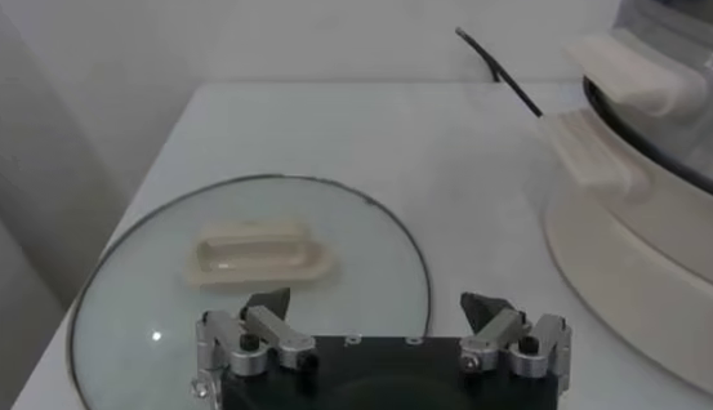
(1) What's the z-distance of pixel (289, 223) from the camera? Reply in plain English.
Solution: 12.8 in from the camera.
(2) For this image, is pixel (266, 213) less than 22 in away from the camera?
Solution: yes
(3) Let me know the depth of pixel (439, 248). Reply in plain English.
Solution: Its depth is about 15.7 in.
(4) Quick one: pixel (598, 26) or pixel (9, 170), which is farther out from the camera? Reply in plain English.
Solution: That would be pixel (9, 170).
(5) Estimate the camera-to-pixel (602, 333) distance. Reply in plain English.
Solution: Its depth is about 13.1 in.
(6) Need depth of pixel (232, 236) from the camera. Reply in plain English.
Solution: 12.5 in.
